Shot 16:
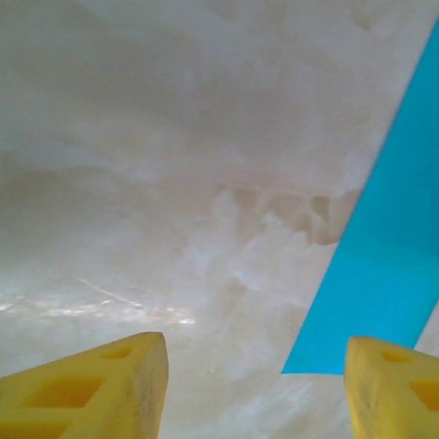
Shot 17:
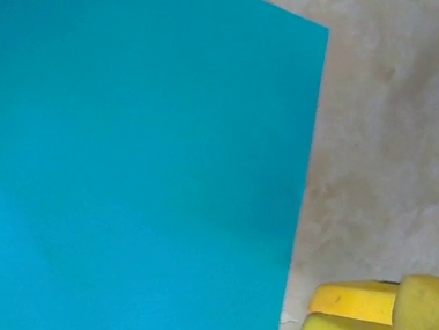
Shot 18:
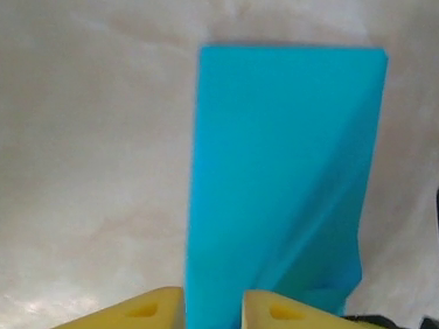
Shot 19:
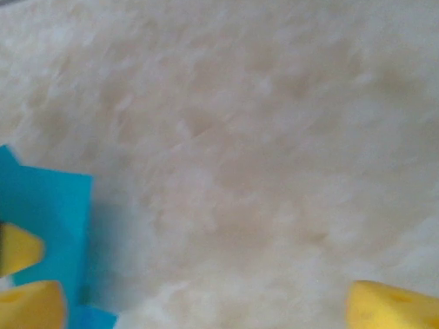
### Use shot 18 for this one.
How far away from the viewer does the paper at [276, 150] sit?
around 158 millimetres

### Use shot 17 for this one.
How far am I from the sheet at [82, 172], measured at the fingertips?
around 80 millimetres

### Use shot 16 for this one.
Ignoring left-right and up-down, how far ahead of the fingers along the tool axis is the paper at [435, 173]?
around 117 millimetres

